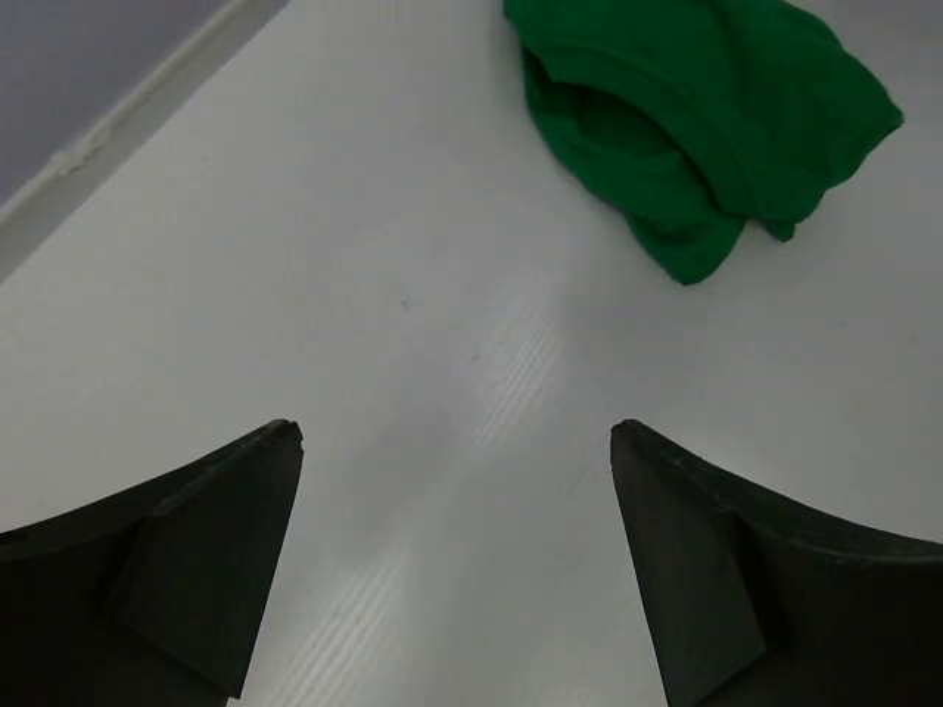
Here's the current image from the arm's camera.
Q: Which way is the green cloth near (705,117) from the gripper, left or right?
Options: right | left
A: right
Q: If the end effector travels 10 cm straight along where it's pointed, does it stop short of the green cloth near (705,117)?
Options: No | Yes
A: Yes
